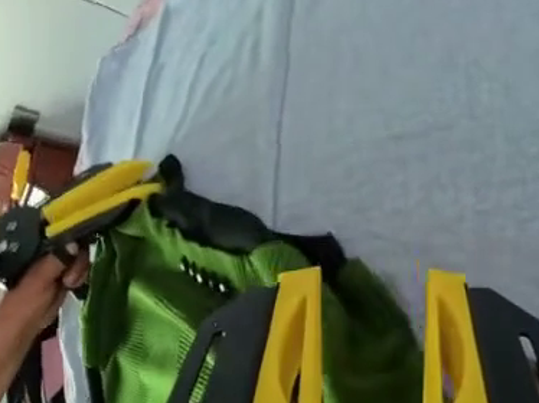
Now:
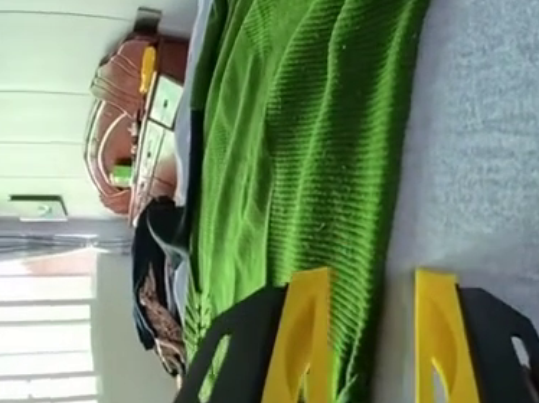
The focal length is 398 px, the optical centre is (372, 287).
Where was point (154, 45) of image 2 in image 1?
[30, 148]
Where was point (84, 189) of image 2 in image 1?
out of view
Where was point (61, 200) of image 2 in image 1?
out of view
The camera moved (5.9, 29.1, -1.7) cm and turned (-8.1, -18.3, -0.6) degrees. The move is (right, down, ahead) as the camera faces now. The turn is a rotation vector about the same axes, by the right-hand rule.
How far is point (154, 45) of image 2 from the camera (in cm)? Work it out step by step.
In image 1: (30, 148)
Lens distortion: too large to triangulate
Estimated depth ≈ 120.0 cm
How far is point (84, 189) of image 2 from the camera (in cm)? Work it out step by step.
In image 1: out of view, so can't triangulate
Estimated depth ≈ 261.1 cm
